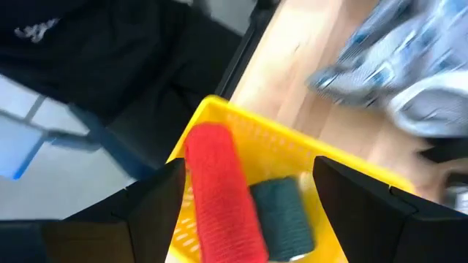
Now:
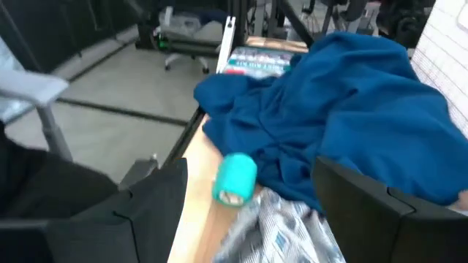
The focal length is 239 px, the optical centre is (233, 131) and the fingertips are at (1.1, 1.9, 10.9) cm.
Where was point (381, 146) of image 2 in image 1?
out of view
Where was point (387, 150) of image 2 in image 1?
out of view
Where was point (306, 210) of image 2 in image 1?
out of view
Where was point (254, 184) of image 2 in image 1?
out of view
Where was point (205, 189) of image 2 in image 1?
out of view
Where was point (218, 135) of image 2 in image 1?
out of view
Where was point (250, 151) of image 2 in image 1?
out of view
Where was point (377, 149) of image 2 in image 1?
out of view
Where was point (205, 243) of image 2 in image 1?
[330, 32]
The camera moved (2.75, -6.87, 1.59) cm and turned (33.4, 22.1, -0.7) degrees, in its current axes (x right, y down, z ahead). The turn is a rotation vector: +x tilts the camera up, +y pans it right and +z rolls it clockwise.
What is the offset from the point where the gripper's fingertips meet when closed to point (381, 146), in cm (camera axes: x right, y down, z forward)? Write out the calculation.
Match in image 1: out of view, so can't triangulate
Estimated depth ≈ 27.7 cm
Right of the camera ≈ 17.3 cm
Down from the camera ≈ 1.7 cm
From the fingertips = (right, down, depth) − fingertips = (17.3, 1.7, 27.7) − (1.1, 1.9, 10.9) = (16.2, -0.2, 16.8) cm
Between the fingers? no
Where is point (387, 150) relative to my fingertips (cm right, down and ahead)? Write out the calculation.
Match in image 1: out of view, so can't triangulate
Estimated depth ≈ 27.3 cm
Right of the camera ≈ 17.9 cm
Down from the camera ≈ 2.2 cm
From the fingertips = (right, down, depth) − fingertips = (17.9, 2.2, 27.3) − (1.1, 1.9, 10.9) = (16.8, 0.3, 16.4) cm
Between the fingers? no
